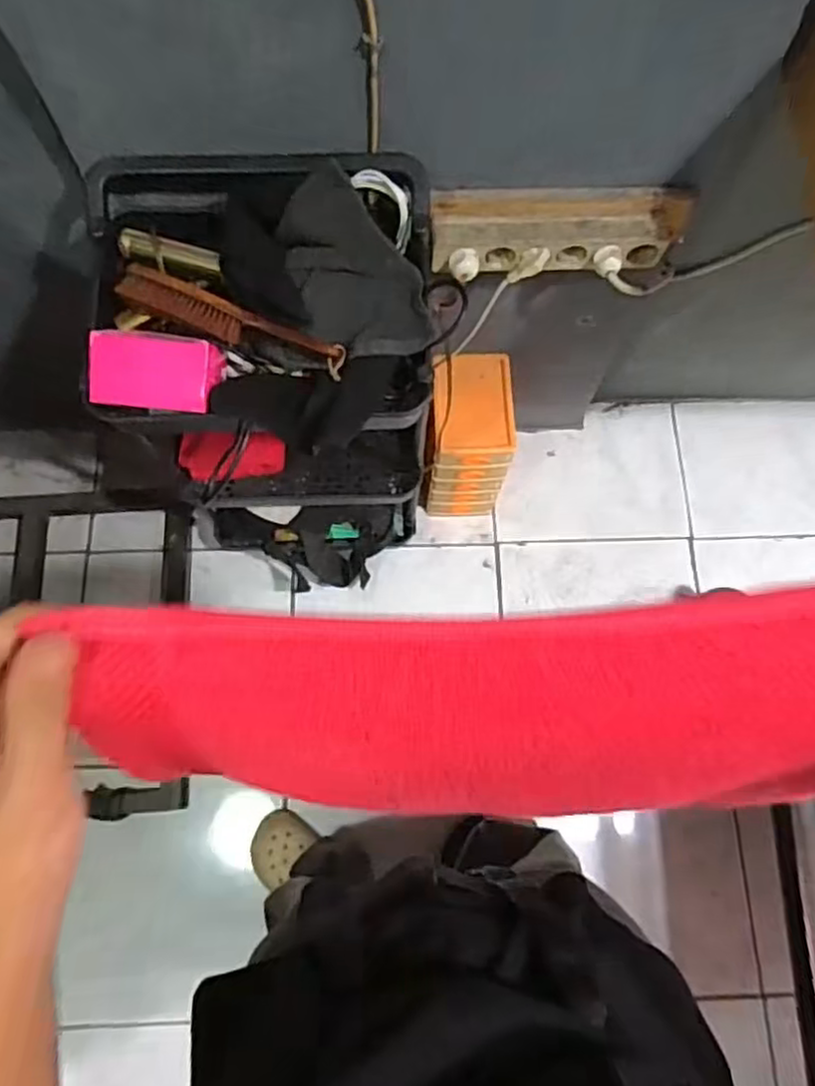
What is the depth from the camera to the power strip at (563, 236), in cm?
84.6
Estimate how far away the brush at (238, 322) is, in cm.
72.9
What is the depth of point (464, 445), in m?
1.190
